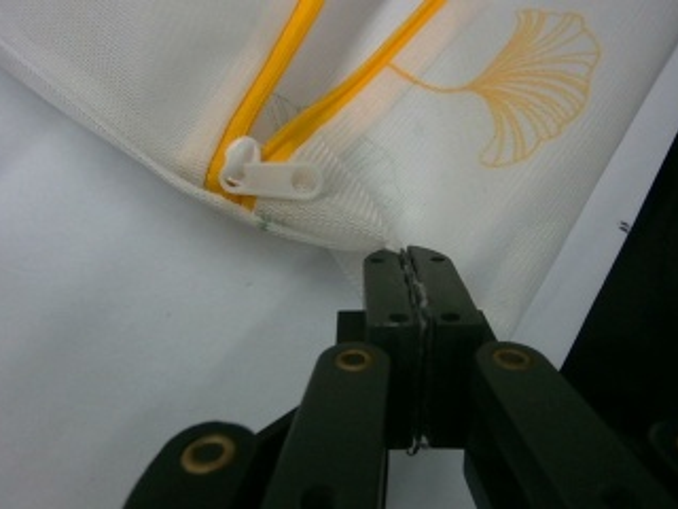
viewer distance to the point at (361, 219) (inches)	3.9
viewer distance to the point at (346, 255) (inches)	4.0
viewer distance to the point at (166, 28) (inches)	4.1
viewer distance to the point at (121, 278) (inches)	4.5
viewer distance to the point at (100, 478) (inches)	4.0
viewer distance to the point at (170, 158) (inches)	4.1
